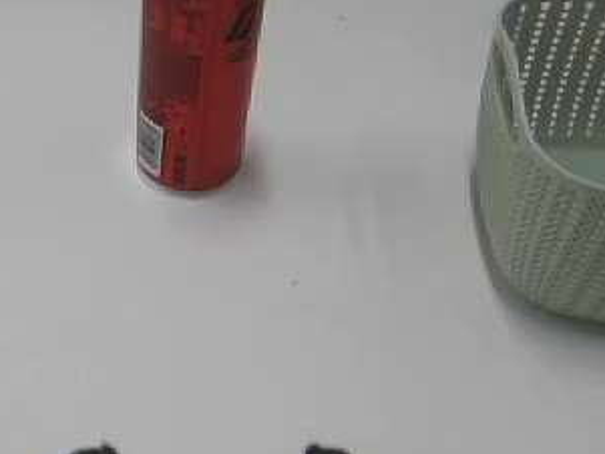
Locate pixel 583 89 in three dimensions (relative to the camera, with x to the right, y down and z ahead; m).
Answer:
(0.152, -0.075, 0.564)

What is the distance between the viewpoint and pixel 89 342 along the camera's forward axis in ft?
1.429

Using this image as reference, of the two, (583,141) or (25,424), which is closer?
(25,424)

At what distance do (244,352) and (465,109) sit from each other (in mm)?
227

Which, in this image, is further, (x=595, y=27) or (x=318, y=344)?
(x=595, y=27)

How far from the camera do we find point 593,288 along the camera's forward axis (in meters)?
0.449

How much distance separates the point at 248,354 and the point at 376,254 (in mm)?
93

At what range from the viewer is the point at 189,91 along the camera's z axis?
1.528 feet

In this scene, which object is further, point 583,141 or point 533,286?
point 583,141

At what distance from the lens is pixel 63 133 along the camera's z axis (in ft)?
1.758

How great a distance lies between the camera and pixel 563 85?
561 millimetres

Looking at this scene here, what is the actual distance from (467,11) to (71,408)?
1.289ft

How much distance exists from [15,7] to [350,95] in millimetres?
220

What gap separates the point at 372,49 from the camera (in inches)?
24.60

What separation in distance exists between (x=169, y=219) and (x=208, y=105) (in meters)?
0.064

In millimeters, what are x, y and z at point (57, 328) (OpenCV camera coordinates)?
(-111, 46, 439)

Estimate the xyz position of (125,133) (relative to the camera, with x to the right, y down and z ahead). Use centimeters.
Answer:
(-9.8, -5.2, 54.2)

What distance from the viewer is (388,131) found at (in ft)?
1.864

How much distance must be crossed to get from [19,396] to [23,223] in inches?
4.15

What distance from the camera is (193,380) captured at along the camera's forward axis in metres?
0.429

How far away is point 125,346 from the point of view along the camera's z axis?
0.437 m
